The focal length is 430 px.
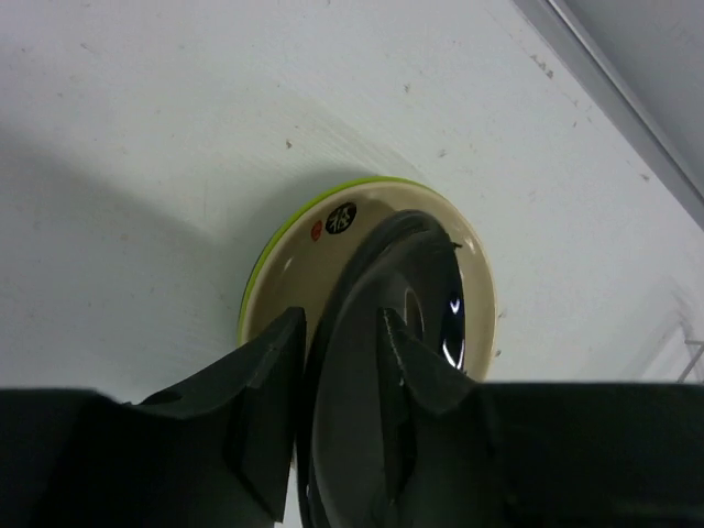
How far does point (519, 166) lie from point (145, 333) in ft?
0.80

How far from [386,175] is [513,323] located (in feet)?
0.46

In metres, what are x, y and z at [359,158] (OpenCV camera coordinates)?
(0.002, -0.059, 0.229)

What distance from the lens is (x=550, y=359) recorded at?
12.43 inches

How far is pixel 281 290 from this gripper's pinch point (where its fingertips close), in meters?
0.05

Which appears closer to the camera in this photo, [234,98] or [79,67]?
[79,67]

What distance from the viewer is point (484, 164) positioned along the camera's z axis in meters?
0.27

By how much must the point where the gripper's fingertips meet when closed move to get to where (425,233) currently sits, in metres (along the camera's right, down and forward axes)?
(0.039, -0.033, 0.053)

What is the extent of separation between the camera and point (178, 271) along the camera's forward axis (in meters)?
0.19

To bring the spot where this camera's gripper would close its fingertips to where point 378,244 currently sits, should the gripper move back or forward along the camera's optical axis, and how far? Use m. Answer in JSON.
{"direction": "forward", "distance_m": 0.033}

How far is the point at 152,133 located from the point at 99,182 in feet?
0.10

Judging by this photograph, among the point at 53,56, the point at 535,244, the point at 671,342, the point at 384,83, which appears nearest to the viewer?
the point at 53,56

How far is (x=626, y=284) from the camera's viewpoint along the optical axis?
1.160 feet

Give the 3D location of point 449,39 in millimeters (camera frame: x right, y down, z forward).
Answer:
(55, -135, 250)

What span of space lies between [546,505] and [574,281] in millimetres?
329

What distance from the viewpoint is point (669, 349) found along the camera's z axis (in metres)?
0.39

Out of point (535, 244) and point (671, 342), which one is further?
point (671, 342)

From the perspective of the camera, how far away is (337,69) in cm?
21.9

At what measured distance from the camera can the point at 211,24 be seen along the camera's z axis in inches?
7.47

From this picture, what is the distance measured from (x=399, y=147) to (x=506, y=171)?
8.4 centimetres

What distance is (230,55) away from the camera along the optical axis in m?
0.19

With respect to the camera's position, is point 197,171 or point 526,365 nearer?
point 197,171

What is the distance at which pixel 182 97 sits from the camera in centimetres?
18.7

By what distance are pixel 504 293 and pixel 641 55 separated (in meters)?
0.22

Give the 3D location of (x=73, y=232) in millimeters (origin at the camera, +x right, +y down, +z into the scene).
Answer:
(-114, -15, 172)

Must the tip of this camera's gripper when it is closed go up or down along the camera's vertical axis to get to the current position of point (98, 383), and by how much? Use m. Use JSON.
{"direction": "down", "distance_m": 0.032}

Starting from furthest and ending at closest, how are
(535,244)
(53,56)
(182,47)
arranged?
(535,244), (182,47), (53,56)
